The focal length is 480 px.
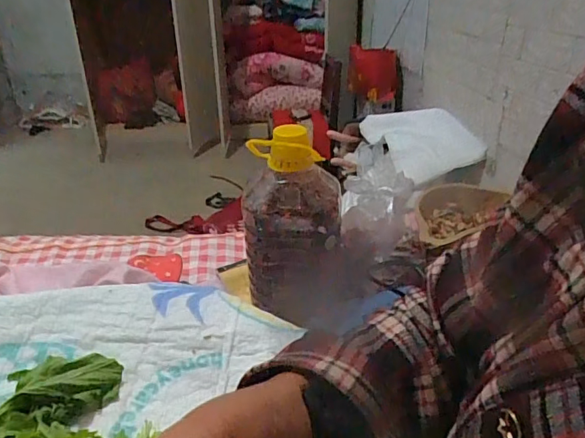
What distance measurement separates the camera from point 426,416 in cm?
28.2

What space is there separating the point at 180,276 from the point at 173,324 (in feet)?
1.214

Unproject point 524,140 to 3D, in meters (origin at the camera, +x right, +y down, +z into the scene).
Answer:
(0.740, -0.251, 1.534)

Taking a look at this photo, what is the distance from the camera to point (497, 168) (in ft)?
4.991

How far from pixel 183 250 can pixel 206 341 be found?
0.439 m

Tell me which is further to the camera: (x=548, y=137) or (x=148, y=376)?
(x=148, y=376)

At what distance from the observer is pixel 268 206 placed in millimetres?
598

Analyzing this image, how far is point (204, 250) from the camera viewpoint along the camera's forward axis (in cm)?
79.5

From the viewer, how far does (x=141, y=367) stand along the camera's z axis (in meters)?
0.360

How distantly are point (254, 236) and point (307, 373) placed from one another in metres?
0.350

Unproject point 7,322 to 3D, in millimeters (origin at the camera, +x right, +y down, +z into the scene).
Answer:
(-220, 80, 370)

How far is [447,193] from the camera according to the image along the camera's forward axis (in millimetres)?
848

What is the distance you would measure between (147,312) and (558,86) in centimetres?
138.5

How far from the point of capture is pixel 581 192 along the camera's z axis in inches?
8.50

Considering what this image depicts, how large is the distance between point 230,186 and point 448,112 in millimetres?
1171

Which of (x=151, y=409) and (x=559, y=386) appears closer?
(x=559, y=386)

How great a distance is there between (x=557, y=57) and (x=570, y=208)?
52.60 inches

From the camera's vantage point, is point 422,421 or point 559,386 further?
point 422,421

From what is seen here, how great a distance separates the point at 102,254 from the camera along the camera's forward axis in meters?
0.782

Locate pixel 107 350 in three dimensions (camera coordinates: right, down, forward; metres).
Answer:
(-0.140, 0.100, 0.365)

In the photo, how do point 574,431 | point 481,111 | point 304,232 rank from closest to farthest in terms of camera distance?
1. point 574,431
2. point 304,232
3. point 481,111

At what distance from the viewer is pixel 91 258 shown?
0.767 meters

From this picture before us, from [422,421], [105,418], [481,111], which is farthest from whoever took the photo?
[481,111]
